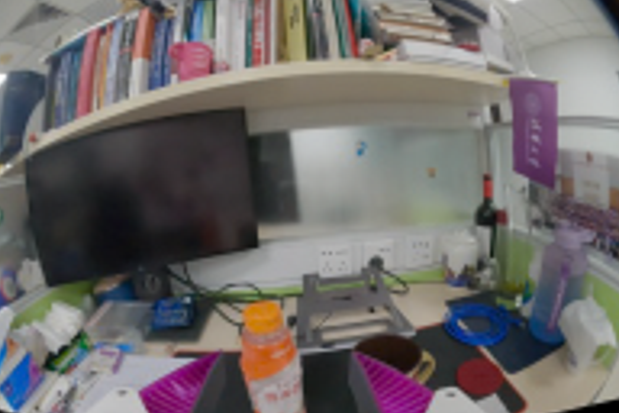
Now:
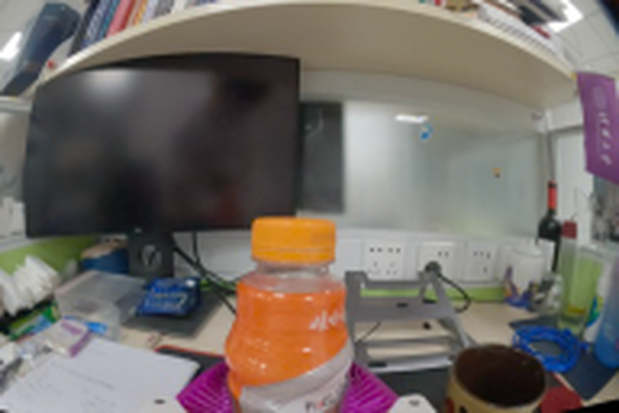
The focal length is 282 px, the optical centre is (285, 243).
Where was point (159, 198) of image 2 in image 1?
[151, 241]
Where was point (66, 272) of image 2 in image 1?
[85, 307]
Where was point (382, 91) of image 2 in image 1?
[319, 117]
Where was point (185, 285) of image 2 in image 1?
[184, 302]
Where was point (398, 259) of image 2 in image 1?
[346, 258]
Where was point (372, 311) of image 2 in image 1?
[324, 304]
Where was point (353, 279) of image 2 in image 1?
[309, 280]
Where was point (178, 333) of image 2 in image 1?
[187, 339]
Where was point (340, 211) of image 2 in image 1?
[295, 220]
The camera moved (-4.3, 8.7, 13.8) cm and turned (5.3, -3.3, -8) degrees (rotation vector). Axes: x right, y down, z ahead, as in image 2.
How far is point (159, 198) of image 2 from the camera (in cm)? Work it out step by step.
Same point in image 1: (151, 241)
Lens distortion: too large to triangulate
Depth by eye ~ 44.6 cm
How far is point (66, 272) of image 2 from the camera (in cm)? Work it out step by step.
Same point in image 1: (85, 307)
Lens distortion: too large to triangulate
Depth by eye ~ 47.2 cm
